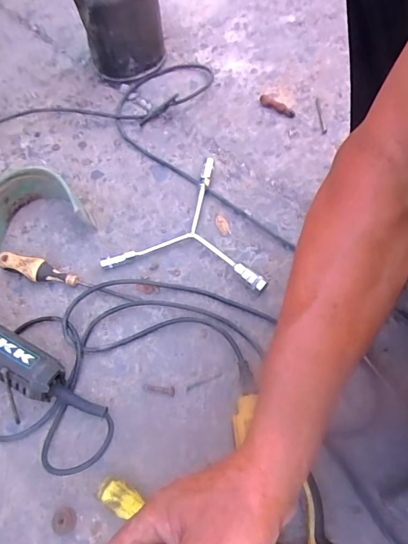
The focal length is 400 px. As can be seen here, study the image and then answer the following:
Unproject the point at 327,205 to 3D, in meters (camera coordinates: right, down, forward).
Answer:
(0.091, -0.049, 0.295)

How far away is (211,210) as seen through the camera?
61.7 cm

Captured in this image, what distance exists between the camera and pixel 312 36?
810 millimetres

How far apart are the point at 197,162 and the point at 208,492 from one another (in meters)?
0.531

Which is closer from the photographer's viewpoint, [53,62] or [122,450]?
[122,450]

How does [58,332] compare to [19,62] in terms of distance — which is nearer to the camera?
[58,332]

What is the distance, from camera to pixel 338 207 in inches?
11.35

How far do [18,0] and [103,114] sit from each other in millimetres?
444

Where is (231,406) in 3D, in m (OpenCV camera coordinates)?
(0.033, 0.163, 0.478)

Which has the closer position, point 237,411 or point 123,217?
point 237,411

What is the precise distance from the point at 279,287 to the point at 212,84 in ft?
1.381

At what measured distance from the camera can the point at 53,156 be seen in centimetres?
68.6

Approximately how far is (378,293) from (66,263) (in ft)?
1.456

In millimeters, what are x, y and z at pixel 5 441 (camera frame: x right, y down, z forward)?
(-240, 205, 472)

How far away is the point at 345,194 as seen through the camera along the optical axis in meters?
0.286

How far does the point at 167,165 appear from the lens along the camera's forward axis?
2.180 ft

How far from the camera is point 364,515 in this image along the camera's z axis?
0.424 metres

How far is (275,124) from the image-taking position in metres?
0.702

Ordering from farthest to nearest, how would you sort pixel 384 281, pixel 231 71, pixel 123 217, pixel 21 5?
pixel 21 5 → pixel 231 71 → pixel 123 217 → pixel 384 281

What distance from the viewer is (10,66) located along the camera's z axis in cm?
80.3

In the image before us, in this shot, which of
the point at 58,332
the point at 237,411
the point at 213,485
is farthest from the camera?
the point at 58,332

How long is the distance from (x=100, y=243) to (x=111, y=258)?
4.5cm

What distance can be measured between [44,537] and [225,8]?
97.2 cm
